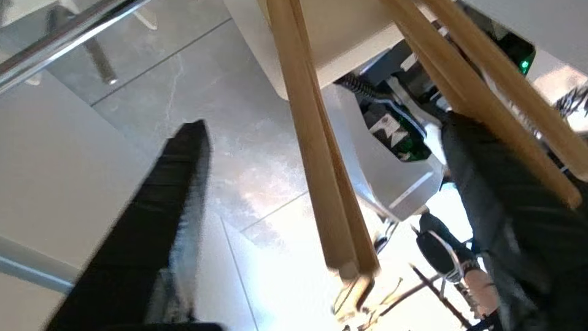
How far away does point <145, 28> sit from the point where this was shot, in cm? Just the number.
68.1
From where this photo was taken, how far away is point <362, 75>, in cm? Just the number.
65.5
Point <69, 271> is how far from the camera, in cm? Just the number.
39.1
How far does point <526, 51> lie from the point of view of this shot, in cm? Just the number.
76.6
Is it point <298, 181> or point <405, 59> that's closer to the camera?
point <405, 59>
